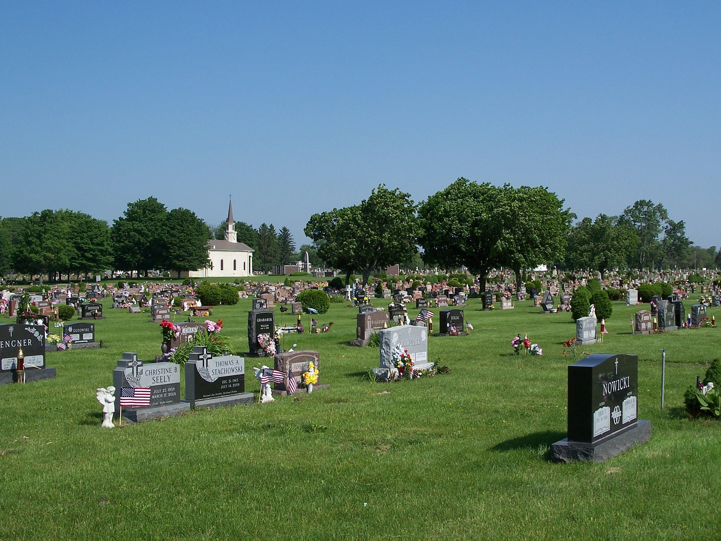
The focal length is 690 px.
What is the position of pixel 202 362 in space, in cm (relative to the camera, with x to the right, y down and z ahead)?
(-303, 176, 1332)

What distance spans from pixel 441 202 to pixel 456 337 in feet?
123

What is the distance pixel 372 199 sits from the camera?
69.1 meters

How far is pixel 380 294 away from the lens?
189 feet

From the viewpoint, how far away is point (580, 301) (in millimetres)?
32368

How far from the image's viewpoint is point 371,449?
32.0 ft

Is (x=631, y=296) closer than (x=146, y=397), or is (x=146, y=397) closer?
(x=146, y=397)

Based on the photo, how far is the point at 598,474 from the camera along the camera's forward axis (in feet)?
25.7

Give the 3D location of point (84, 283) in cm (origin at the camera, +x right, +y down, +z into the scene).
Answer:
(-3134, 149, 7951)

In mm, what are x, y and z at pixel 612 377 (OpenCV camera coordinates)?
(3220, 1371, 8652)

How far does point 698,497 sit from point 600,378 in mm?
1844

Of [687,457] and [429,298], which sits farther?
[429,298]

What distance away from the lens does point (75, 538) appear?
21.6 ft

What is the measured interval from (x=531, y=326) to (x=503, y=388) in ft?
57.0

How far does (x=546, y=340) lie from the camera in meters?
24.7

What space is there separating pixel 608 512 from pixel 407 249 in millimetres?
62011

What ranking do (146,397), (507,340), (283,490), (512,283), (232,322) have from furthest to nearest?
1. (512,283)
2. (232,322)
3. (507,340)
4. (146,397)
5. (283,490)

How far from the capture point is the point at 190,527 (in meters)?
6.75

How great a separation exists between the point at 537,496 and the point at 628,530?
3.83 feet

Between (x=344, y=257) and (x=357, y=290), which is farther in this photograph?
(x=344, y=257)

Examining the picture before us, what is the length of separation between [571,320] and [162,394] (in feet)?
82.0

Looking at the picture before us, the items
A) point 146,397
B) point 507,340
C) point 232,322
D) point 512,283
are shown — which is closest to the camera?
point 146,397

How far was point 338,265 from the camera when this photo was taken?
7210cm
